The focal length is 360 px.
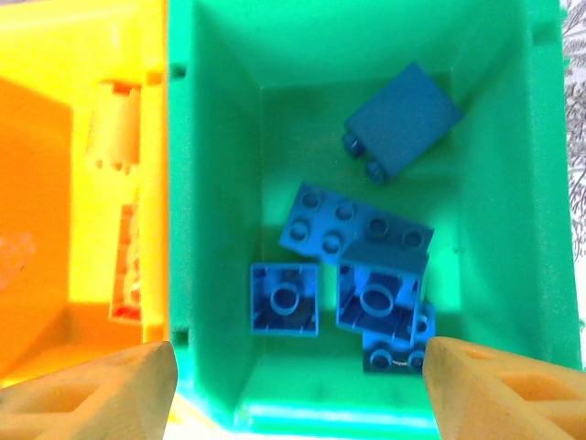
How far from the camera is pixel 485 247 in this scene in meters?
0.136

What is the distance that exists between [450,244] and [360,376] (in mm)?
76

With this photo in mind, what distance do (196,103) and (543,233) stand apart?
113mm

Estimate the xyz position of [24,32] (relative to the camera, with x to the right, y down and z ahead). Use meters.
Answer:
(-0.106, -0.073, 0.138)

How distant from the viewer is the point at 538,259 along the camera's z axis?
0.320 feet

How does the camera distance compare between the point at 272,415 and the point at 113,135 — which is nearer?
the point at 272,415

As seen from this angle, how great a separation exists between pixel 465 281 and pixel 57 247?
220 millimetres

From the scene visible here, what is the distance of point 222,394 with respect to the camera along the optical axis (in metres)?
0.133

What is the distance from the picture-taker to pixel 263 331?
163 millimetres

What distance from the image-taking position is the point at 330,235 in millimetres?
160

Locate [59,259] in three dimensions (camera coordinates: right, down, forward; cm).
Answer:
(-13.7, 2.3, 20.6)

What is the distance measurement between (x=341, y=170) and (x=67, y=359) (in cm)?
17.6

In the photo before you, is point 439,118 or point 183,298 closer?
point 183,298

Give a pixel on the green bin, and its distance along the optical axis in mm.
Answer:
(215, 182), 132 mm

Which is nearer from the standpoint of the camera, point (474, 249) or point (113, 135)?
point (474, 249)

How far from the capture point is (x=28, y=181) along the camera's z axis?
0.189 m

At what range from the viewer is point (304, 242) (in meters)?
0.164

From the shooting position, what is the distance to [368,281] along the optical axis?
14.0 centimetres
